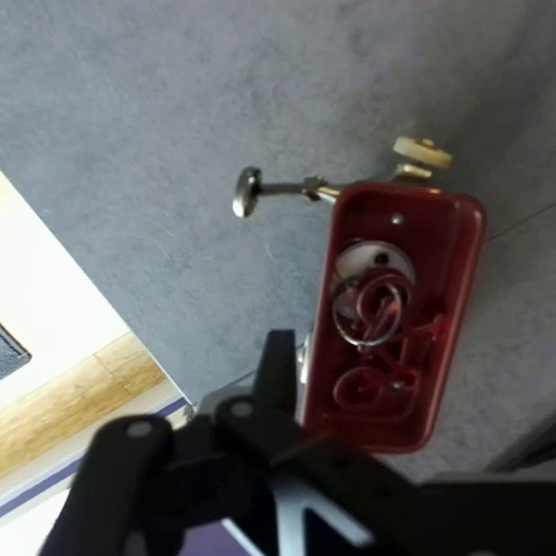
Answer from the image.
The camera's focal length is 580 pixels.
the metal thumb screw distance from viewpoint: 20.2 centimeters
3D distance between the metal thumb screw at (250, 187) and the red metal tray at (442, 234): 6.9 centimeters
